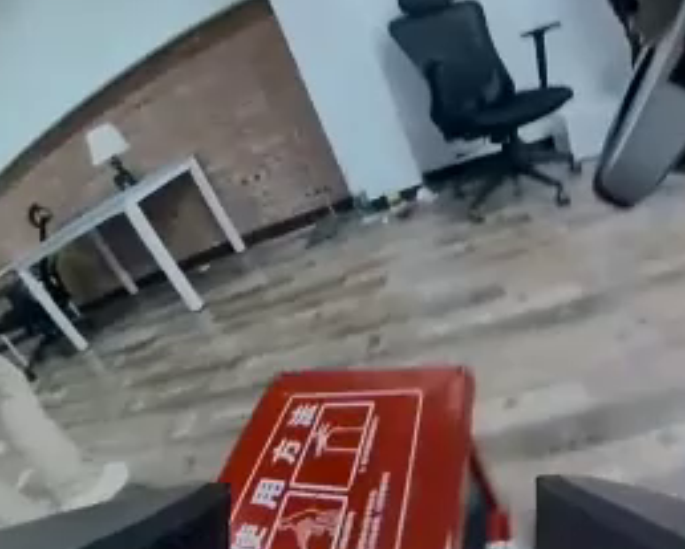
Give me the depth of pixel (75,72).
Approximately 230.0 cm.
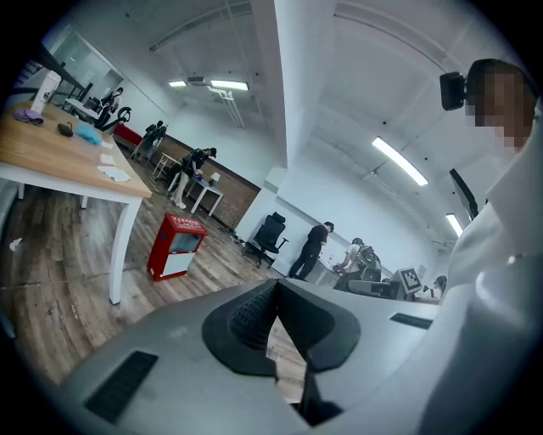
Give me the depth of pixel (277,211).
Approximately 319.4 cm.
